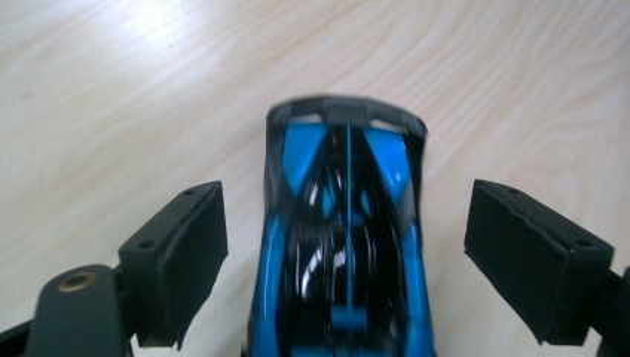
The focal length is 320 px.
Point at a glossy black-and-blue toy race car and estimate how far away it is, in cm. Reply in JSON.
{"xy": [339, 305], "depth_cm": 10.9}
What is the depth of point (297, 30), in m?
0.203
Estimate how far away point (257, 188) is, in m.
0.155
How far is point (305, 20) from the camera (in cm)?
20.8
